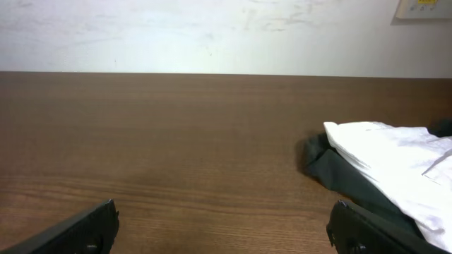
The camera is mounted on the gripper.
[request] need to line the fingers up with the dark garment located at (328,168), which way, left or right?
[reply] For the dark garment located at (328,168), it's right.
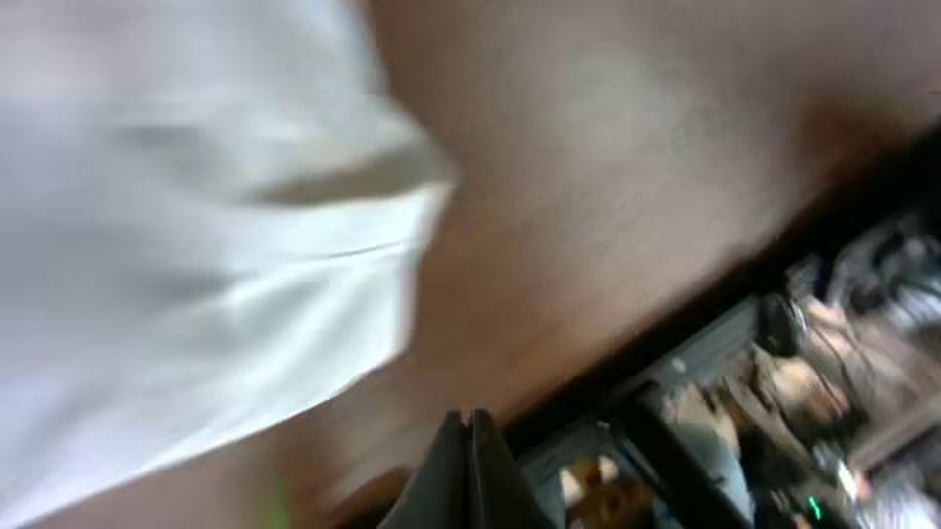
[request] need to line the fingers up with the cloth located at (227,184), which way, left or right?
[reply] For the cloth located at (227,184), it's left.
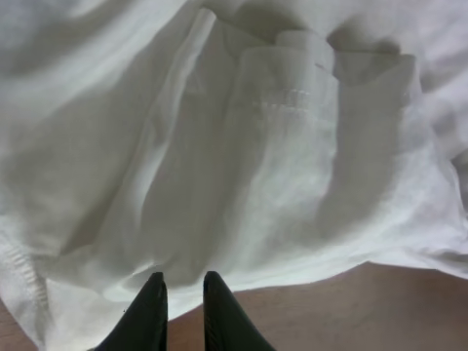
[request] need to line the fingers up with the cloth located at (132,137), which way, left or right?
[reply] For the cloth located at (132,137), it's left.
